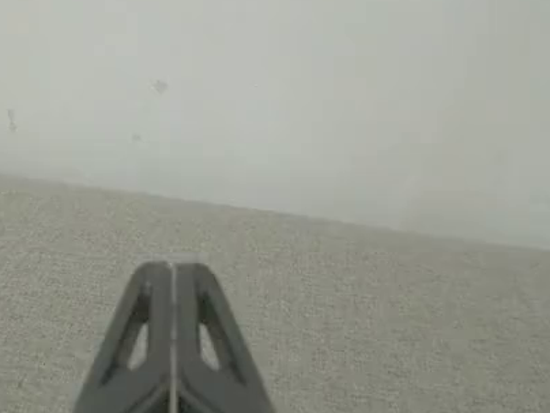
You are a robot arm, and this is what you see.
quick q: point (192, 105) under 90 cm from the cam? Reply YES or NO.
YES
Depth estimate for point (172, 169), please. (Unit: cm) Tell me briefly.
Point (172, 169) has a depth from the camera of 56.4 cm.
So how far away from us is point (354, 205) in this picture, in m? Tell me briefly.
The distance between the lens and point (354, 205) is 0.579 m.
